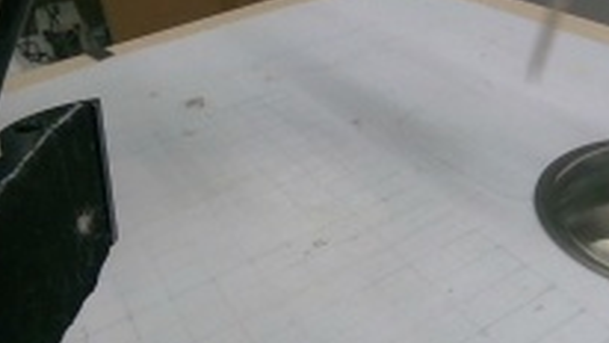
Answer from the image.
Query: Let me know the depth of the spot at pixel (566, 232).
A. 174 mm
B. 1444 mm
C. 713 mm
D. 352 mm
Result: D. 352 mm
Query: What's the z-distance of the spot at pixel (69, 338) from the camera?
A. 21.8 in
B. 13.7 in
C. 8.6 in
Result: B. 13.7 in
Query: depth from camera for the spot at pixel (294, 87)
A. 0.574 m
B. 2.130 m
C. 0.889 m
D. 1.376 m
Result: A. 0.574 m
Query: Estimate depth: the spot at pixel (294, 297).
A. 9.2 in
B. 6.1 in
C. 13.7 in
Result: C. 13.7 in
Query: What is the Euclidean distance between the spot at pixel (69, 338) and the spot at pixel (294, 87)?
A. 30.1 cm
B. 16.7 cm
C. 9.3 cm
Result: A. 30.1 cm
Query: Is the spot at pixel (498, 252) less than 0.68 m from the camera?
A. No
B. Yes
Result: B. Yes
